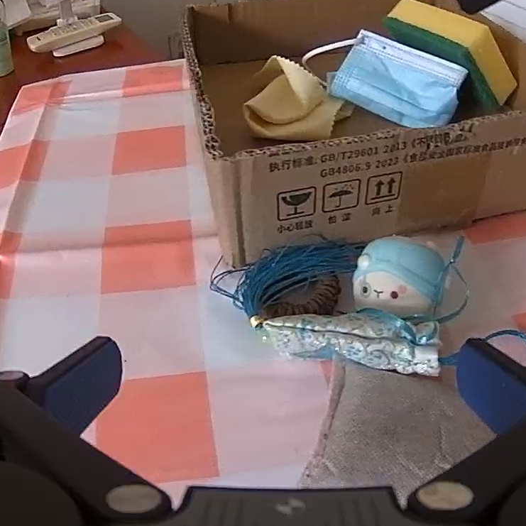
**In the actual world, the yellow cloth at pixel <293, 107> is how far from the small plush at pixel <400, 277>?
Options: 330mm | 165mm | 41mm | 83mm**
165mm

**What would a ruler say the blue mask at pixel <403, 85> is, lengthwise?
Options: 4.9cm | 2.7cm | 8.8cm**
8.8cm

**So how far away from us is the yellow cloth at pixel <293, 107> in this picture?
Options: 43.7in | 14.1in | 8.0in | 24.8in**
14.1in

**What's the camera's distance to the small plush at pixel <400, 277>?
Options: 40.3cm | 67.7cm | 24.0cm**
24.0cm

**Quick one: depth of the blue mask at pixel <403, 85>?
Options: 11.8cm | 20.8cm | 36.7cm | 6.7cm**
36.7cm

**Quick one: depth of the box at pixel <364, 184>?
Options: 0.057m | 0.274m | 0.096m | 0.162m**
0.274m

